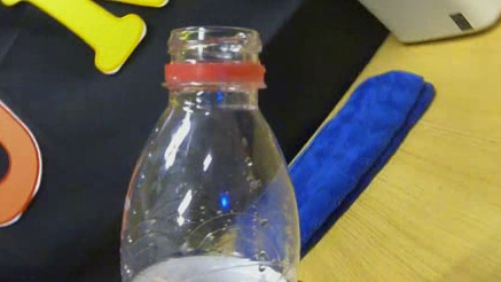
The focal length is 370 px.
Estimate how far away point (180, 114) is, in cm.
10.5
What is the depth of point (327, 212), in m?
0.37
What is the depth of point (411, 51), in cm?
47.9
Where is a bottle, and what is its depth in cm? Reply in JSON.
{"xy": [210, 218], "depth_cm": 9.8}
